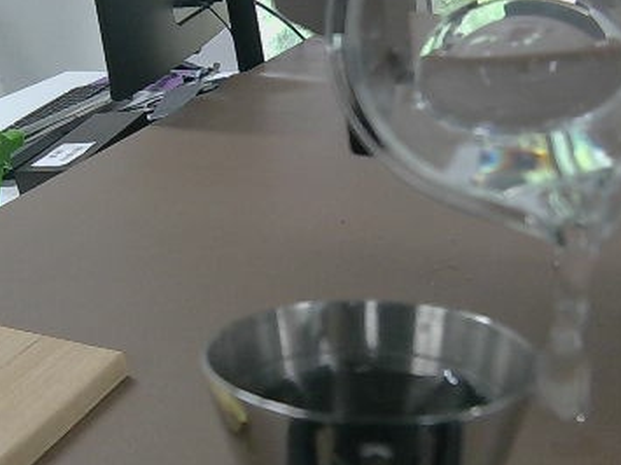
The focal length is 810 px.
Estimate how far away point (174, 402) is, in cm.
45.8
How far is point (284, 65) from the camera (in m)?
1.163
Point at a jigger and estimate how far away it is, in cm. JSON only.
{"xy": [436, 380], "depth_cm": 13.1}
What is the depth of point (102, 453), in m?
0.426
